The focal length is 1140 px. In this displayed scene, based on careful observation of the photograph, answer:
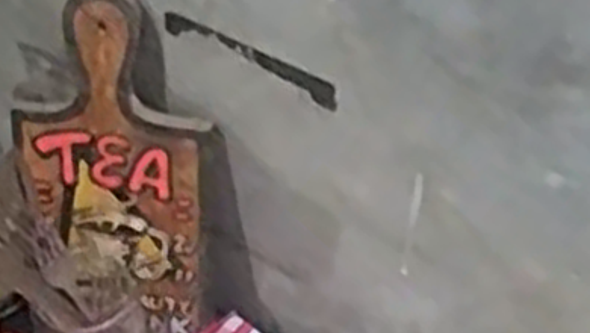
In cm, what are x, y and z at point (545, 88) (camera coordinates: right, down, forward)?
(12.3, -3.8, 59.0)

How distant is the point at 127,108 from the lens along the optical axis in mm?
768

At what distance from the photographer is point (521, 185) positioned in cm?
64.4

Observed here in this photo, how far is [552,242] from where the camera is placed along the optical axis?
2.155ft

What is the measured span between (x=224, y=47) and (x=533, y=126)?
0.684 ft

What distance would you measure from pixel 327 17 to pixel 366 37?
2.5cm

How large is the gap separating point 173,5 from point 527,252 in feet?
0.856

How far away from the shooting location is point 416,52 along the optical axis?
0.627 meters

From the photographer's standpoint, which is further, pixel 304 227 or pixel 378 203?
pixel 304 227

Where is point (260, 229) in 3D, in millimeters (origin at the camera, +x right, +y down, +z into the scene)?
(-25, 46, 839)

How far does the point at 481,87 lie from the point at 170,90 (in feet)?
0.754

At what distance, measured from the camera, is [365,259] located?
76.6 cm

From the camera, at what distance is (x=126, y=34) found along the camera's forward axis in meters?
0.741

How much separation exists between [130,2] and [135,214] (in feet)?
0.528

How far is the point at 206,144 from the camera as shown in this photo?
780 mm

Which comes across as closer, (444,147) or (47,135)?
(444,147)

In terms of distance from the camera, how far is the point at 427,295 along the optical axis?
2.475ft

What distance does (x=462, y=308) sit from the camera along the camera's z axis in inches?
29.20

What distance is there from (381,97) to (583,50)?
0.133 metres

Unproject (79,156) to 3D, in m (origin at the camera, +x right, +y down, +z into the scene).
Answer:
(-0.152, -0.007, 0.794)
